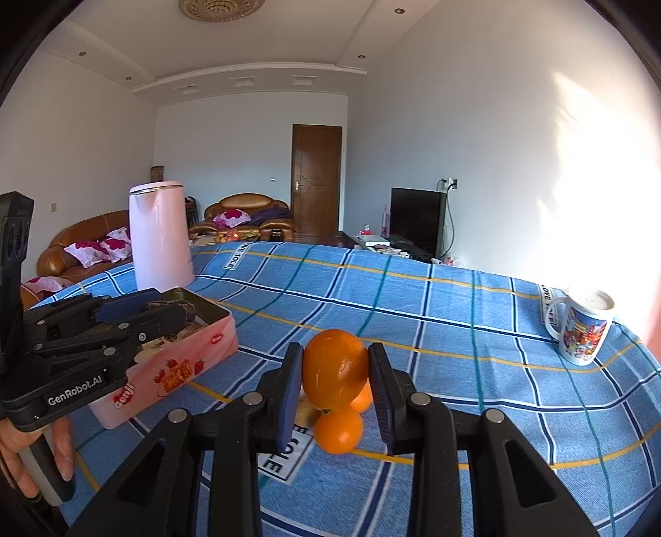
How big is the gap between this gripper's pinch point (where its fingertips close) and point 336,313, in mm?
248

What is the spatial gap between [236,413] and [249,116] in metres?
4.680

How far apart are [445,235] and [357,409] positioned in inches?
66.52

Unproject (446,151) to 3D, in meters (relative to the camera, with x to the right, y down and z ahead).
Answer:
(0.809, -0.951, 1.509)

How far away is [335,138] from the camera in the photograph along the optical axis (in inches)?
156.26

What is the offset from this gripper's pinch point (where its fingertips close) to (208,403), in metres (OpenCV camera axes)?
(-0.118, 0.074, 0.068)

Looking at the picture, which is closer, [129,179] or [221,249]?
[221,249]

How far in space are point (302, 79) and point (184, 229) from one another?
403.7 centimetres

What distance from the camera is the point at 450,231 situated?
1.591 m

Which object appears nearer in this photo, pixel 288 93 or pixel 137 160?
pixel 137 160

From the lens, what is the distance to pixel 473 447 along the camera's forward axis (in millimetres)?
61

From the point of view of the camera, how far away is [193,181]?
3.621 m

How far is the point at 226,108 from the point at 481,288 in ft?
15.448

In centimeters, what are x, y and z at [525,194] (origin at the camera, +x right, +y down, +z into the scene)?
(94.6, -44.3, 92.8)

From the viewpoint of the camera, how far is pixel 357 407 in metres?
0.187

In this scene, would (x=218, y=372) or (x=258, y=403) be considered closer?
(x=258, y=403)

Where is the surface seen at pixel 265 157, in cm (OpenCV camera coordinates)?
(-115.1, -214.9, 379.2)

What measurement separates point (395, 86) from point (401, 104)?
310 mm

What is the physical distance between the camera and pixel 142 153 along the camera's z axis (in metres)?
2.905

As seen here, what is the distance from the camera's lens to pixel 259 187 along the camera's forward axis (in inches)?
155.65

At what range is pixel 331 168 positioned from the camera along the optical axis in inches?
164.12

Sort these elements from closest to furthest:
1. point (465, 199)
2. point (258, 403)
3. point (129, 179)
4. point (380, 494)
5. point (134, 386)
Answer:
point (258, 403)
point (380, 494)
point (134, 386)
point (465, 199)
point (129, 179)

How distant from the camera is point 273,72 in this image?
2.673 metres

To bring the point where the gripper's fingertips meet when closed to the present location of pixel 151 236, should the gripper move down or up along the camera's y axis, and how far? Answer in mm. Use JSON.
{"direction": "up", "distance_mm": 127}

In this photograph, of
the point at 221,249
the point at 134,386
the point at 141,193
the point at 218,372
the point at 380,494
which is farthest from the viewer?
the point at 221,249

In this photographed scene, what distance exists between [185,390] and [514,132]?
5.132 feet

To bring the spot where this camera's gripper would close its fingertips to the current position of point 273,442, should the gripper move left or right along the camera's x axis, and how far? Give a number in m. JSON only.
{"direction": "left", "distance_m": 0.020}
